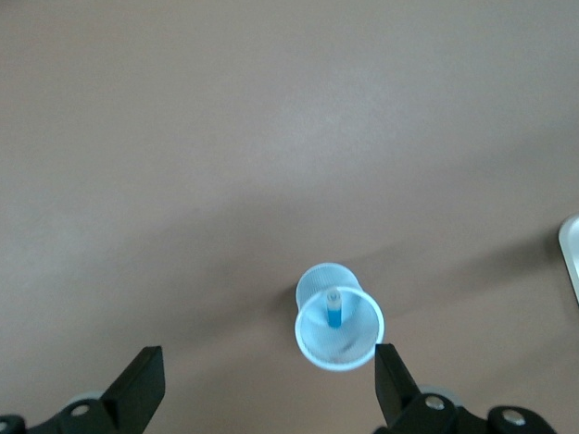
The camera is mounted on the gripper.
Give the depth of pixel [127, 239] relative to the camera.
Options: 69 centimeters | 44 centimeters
44 centimeters
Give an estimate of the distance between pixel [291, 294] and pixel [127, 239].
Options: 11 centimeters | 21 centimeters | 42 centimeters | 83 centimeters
21 centimeters
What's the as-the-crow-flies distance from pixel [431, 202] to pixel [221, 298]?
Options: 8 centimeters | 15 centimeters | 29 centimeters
29 centimeters
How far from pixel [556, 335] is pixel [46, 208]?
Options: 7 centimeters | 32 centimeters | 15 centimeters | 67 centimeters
67 centimeters
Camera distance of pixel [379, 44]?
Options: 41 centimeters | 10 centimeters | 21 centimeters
41 centimeters
